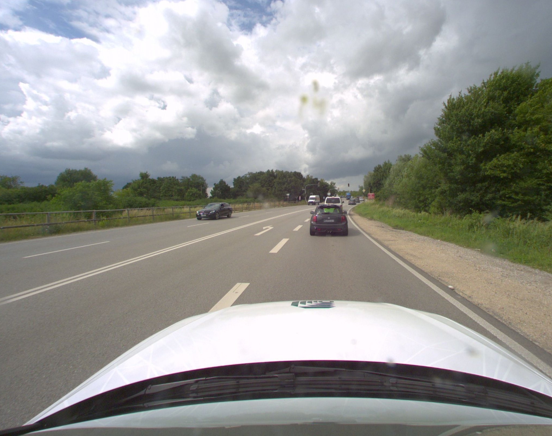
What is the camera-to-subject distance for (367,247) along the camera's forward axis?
8.55 m

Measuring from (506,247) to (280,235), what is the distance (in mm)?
8496

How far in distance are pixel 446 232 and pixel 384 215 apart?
33.7 feet

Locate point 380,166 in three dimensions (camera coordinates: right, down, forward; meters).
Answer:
(27.67, -13.31, 65.38)

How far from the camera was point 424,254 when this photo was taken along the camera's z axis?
7440 millimetres

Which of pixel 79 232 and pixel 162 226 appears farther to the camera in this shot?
pixel 162 226

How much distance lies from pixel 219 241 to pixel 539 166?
16.4 m

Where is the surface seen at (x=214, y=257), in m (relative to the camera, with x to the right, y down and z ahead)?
(-1.62, 1.07, 7.60)

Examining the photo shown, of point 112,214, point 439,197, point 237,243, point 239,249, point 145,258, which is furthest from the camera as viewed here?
point 112,214

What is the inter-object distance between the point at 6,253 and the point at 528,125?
23.5 meters

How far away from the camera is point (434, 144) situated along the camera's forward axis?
16.6 m

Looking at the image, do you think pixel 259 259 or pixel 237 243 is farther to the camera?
pixel 237 243

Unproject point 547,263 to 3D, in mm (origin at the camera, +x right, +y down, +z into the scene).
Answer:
(7130, 1210, 6106)

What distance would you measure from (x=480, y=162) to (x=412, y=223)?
5414 millimetres

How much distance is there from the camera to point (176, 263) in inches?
279

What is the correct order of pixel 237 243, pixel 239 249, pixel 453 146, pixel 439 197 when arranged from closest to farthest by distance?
pixel 239 249, pixel 237 243, pixel 453 146, pixel 439 197

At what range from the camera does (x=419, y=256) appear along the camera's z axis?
720 cm

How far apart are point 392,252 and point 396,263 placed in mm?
1438

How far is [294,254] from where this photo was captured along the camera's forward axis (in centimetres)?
768

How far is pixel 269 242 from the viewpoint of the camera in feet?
33.6

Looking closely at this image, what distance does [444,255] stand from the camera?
23.8 feet

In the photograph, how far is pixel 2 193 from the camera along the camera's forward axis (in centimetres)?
4356

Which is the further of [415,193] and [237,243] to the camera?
[415,193]
